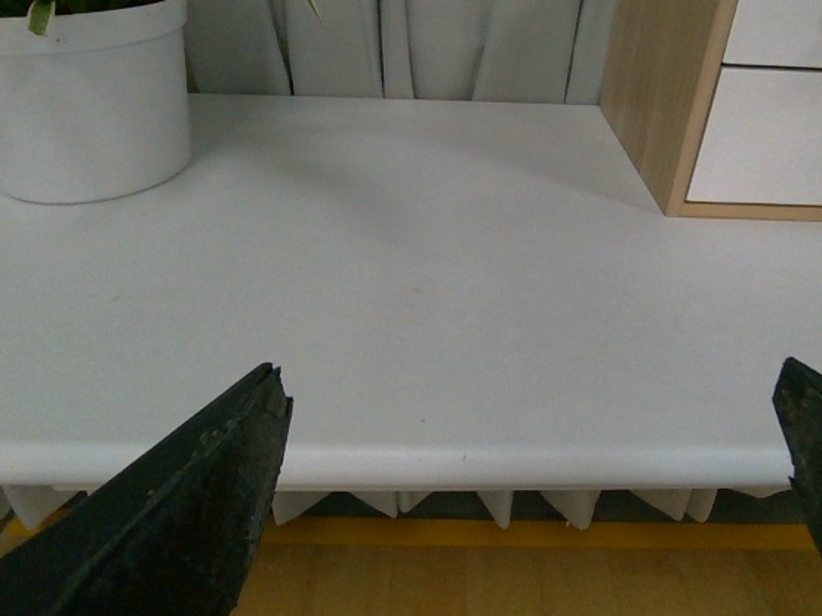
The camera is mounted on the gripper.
Which way, and how far, should the hand shift sideways to be centered on the white plant pot seen at (89, 99)?
=> 266 mm left
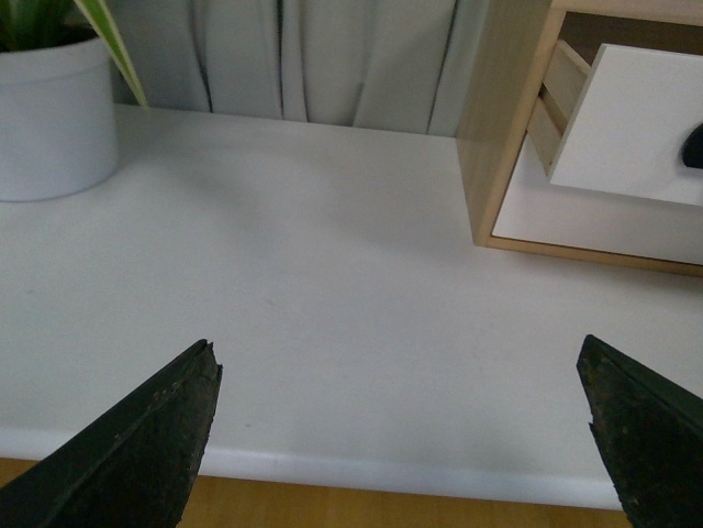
Which way, and how far, should the hand shift sideways to be centered on the white pot seen at (48, 121)?
=> 273 mm left
